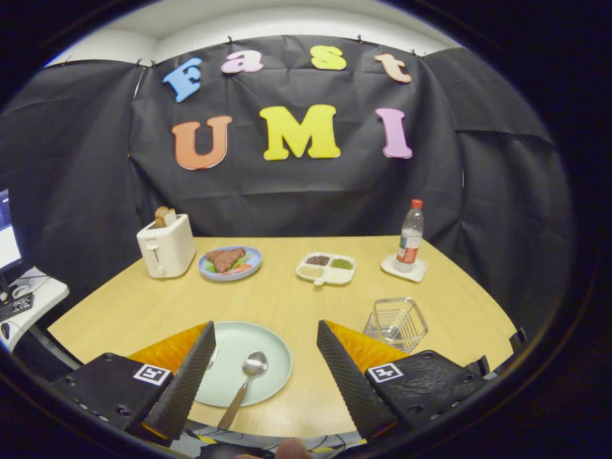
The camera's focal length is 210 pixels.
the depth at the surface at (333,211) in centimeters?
about 95.0 cm
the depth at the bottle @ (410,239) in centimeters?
about 50.8 cm
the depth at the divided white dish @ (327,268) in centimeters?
about 55.0 cm
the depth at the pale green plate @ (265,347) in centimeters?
about 26.7 cm
